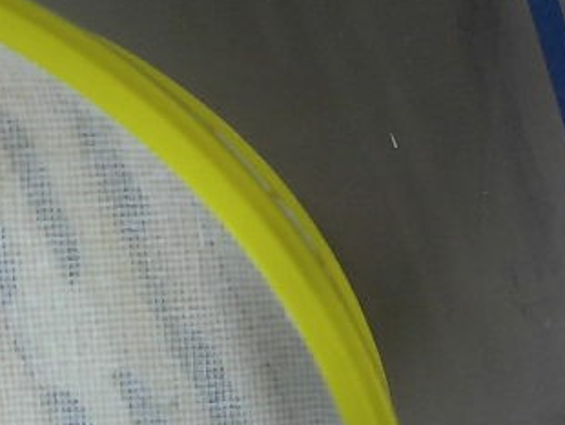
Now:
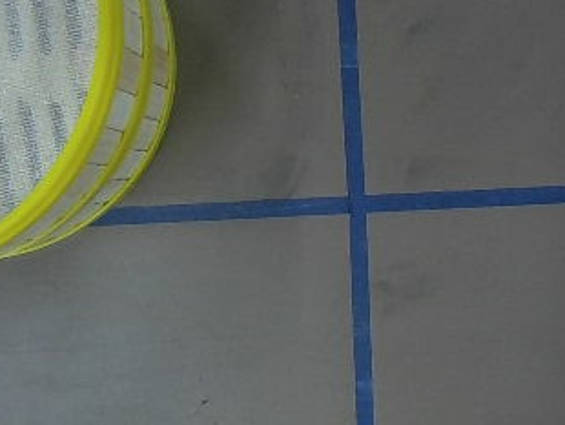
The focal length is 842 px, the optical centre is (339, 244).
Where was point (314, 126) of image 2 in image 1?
out of view
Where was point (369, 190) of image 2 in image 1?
out of view
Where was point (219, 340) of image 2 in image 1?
out of view
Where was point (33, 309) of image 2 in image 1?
out of view
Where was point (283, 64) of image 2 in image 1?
[513, 279]
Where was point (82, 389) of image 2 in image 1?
out of view
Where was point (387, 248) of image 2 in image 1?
out of view
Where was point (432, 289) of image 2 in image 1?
out of view
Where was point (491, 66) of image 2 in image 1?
out of view
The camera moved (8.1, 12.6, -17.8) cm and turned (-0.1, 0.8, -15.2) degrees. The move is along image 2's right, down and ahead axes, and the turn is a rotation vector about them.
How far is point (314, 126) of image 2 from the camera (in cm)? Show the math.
Match in image 1: out of view, so can't triangulate
Depth ≈ 47.0 cm
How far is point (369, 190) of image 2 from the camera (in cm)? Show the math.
Match in image 1: out of view, so can't triangulate
Depth ≈ 47.3 cm
